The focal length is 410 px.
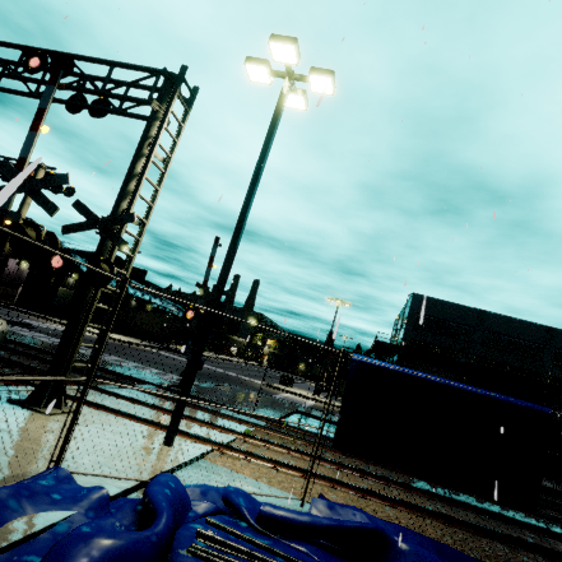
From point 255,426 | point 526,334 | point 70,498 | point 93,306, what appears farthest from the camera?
point 526,334

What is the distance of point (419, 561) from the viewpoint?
549 centimetres

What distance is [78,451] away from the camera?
7.44 m

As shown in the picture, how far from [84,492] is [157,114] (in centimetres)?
887

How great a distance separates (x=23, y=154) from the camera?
32.0 ft

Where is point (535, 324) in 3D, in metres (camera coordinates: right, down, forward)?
(30.32, 5.14, 46.13)

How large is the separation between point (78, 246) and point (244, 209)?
56485 millimetres

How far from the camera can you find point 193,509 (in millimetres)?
6306

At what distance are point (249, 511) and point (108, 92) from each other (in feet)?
34.2

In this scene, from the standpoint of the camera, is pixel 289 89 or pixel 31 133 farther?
pixel 289 89

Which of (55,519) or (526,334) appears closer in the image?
(55,519)

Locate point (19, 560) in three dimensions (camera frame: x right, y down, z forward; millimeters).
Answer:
(-2604, 2808, 4245)

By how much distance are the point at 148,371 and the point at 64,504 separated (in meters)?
20.2

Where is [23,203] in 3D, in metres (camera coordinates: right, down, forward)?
(-5.56, -1.68, 9.36)

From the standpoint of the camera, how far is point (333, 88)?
426 inches

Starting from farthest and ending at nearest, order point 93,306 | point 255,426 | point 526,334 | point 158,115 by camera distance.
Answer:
point 526,334
point 255,426
point 158,115
point 93,306

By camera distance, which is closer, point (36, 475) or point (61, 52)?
point (36, 475)

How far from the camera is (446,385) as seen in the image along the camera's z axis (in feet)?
25.8

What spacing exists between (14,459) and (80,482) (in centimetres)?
111

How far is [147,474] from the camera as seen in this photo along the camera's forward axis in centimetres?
720

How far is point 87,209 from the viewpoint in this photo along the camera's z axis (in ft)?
33.1

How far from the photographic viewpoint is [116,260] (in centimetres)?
6130

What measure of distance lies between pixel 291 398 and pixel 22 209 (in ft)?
92.1
